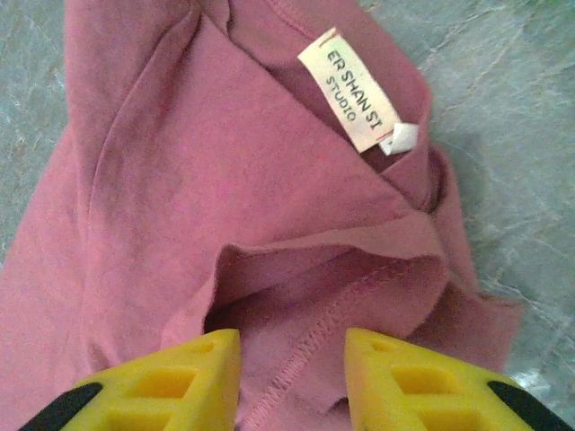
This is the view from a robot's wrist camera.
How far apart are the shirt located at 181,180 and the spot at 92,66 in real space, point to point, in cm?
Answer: Just about 5.3 centimetres.
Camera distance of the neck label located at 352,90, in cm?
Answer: About 11.9 centimetres from the camera.
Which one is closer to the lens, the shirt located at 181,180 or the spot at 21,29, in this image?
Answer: The shirt located at 181,180 is nearer the lens.
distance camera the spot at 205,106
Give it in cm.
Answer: About 14.2 centimetres from the camera.
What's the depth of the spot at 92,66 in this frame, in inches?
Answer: Somewhere near 5.2 inches.
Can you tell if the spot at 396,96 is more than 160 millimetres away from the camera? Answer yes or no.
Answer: No.
